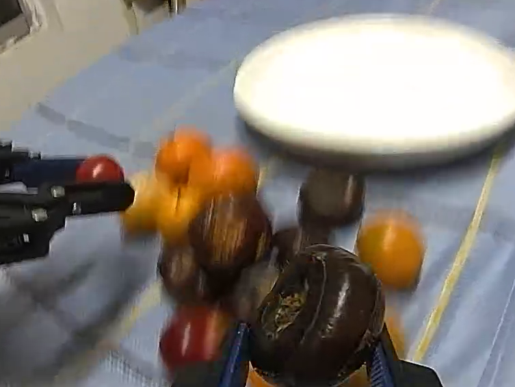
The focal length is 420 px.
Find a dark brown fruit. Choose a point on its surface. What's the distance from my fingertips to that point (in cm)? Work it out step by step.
Where the fingertips would meet: pixel (312, 341), depth ≈ 12.9 cm
Dark brown fruit: pixel (319, 316), depth ≈ 10.2 cm
Forward = object depth - fingertip depth = 10.2 - 12.9 = -2.7 cm
Right of the fingertips ≈ 0.1 cm
Down from the fingertips ≈ -1.4 cm
Distance = sqrt(forward^2 + right^2 + down^2) = sqrt((-2.7)^2 + 0.1^2 + (-1.4)^2) = 3.0 cm
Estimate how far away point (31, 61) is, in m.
1.114
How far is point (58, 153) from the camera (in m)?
0.394
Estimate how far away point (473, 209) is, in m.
0.256
